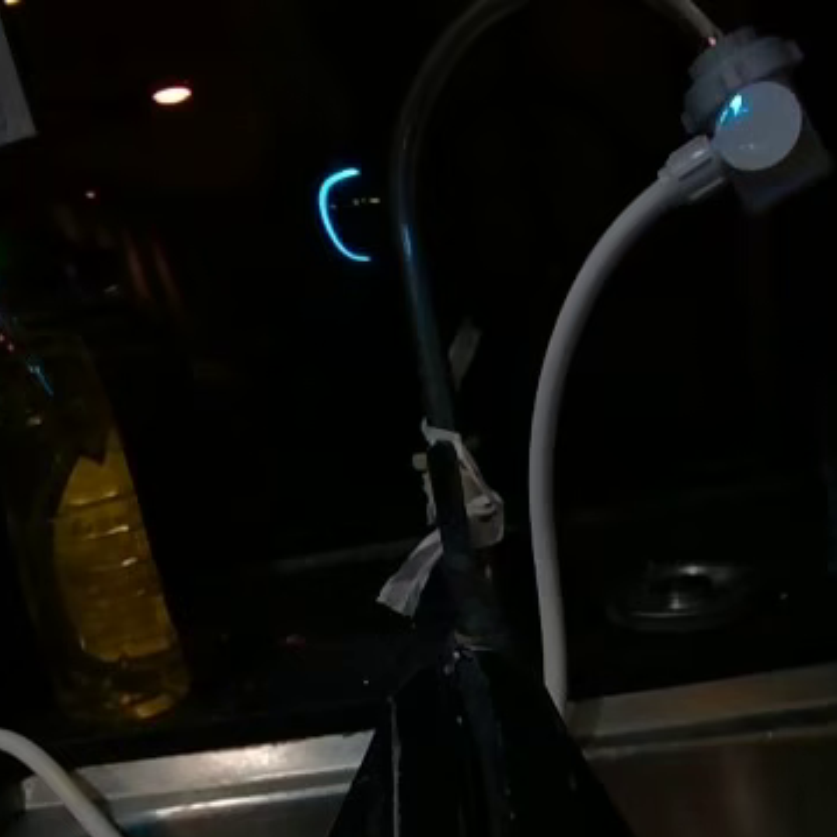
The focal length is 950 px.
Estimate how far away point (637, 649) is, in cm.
45.5
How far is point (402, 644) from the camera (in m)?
0.517
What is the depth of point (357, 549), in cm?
54.2
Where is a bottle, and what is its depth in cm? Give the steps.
Location: (87, 565)
Endpoints: (6, 284), (131, 719)
Size in the image = √((131 − 6)² + (719 − 284)²) = 453 px
True size ≈ 23.4 cm
Distance = focal length × true size ÷ size in the image = 950 × 23.4 ÷ 453 = 49.1 cm
